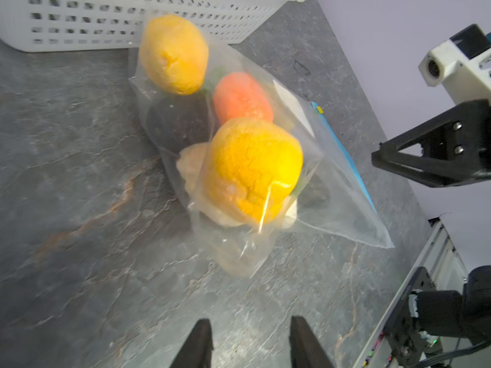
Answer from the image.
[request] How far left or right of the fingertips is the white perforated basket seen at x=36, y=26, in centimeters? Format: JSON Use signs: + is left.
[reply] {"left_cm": 15.1}
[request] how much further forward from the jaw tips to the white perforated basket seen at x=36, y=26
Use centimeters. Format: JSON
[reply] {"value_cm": 14.4}
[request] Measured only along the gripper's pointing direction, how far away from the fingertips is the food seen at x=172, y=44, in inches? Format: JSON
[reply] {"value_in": 5.4}
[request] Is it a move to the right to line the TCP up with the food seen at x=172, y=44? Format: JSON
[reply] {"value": false}
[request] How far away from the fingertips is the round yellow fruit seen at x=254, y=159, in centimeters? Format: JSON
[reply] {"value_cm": 8.0}
